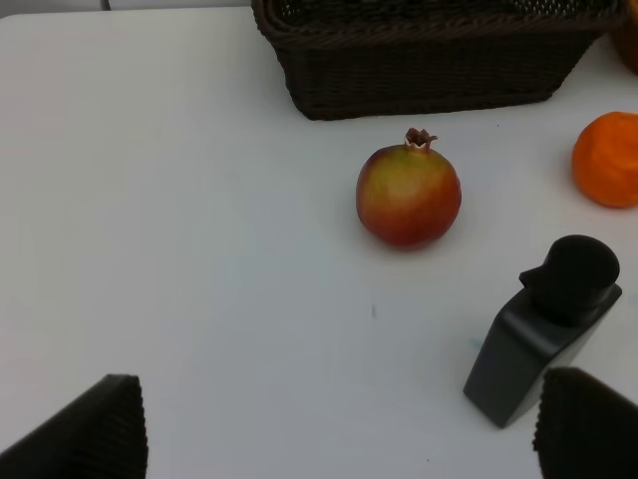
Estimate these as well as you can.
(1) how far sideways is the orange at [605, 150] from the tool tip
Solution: right by 21.1 cm
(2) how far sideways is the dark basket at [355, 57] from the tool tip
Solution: right by 2.3 cm
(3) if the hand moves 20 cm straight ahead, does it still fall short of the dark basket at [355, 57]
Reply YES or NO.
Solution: YES
